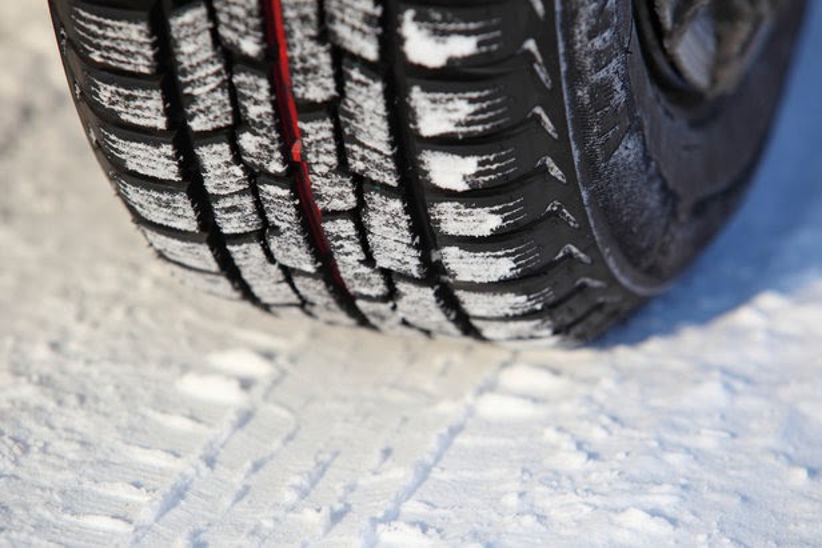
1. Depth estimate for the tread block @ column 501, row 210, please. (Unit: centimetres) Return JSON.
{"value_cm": 54.0}
